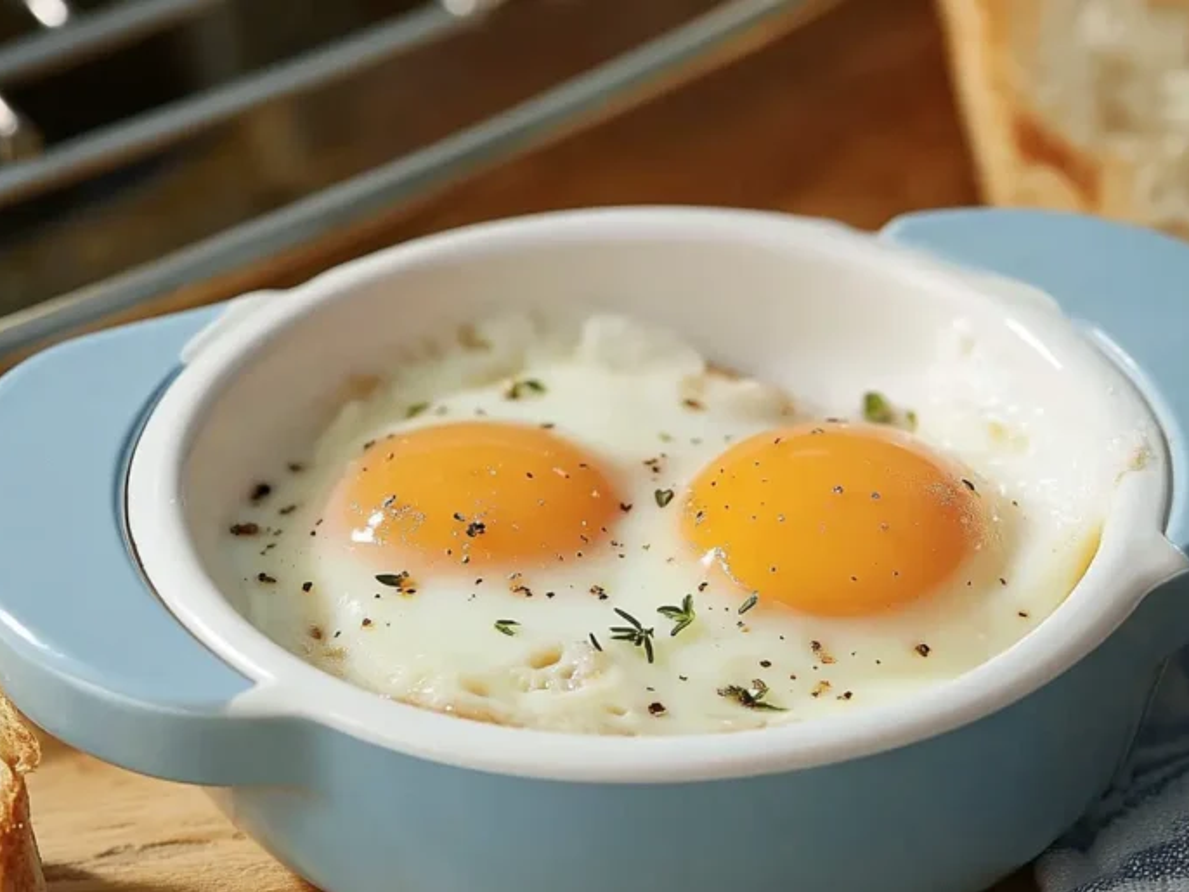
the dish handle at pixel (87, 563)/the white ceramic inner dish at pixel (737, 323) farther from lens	the white ceramic inner dish
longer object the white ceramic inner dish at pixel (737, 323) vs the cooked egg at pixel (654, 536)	the white ceramic inner dish
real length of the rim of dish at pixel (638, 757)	5.1 inches
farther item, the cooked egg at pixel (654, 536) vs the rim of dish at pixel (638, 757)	the cooked egg
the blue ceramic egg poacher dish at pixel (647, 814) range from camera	13.3 inches
